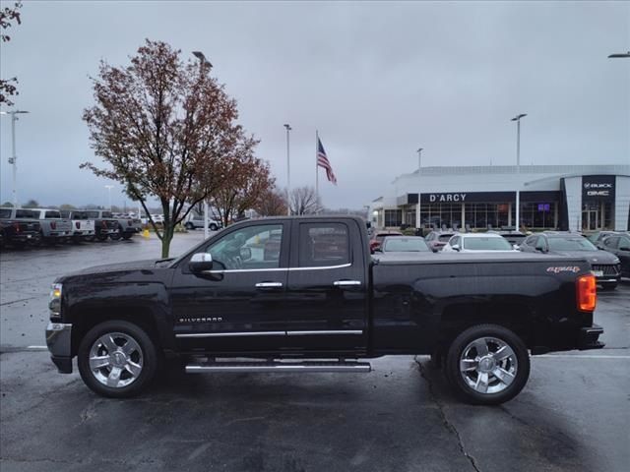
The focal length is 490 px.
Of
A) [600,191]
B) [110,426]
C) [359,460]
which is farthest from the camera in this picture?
[600,191]

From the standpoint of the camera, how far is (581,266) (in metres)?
5.02

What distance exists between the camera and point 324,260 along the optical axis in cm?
520

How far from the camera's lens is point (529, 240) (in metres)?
17.1

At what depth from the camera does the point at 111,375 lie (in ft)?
17.3

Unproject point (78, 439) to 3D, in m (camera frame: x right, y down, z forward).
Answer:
(-2.08, 1.79, 4.31)

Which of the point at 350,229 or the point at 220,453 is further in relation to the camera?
the point at 350,229

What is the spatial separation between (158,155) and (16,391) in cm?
641

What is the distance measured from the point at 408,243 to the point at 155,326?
10551 millimetres

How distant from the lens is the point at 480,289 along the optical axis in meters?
4.97

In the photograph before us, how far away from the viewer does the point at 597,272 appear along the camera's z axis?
1298cm

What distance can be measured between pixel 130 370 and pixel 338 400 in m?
2.25

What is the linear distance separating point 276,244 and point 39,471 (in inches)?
113

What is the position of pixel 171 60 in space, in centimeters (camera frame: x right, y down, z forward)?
(-320, -393, 1095)

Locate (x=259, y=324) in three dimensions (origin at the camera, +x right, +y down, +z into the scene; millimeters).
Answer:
(-577, 914, 5082)

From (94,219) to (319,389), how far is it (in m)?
32.8

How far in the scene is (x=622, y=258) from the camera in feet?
49.0

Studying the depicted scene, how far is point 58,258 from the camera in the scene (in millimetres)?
22406

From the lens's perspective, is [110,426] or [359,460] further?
[110,426]

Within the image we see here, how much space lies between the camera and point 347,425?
454 centimetres

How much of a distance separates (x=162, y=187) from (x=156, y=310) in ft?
20.3

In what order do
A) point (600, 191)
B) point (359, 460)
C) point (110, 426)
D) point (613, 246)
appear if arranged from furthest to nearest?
1. point (600, 191)
2. point (613, 246)
3. point (110, 426)
4. point (359, 460)
